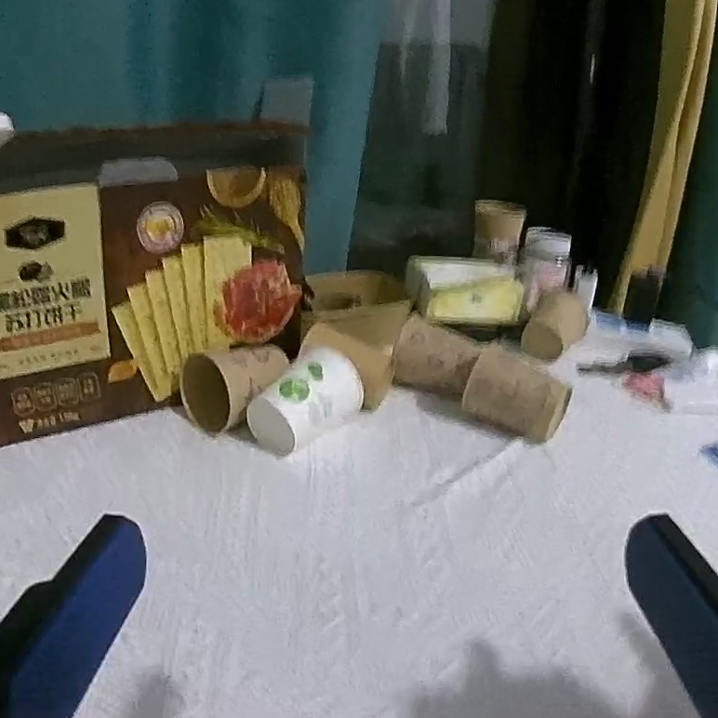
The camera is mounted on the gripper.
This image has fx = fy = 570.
Suppose the length of the cracker box seen at <102, 259> minus the length of the white paper cup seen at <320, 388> came out above zero. Must something have gone wrong?
A) no
B) yes
Answer: A) no
Shooting from very close at one fixed distance, which of the white paper cup or the cracker box seen at <102, 259> would need fewer photos stitched together to cover all of it?
A) the cracker box
B) the white paper cup
Answer: B) the white paper cup
If the photo were flipped horizontally, which side would the cracker box seen at <102, 259> be on, right or left?
A) right
B) left
Answer: A) right
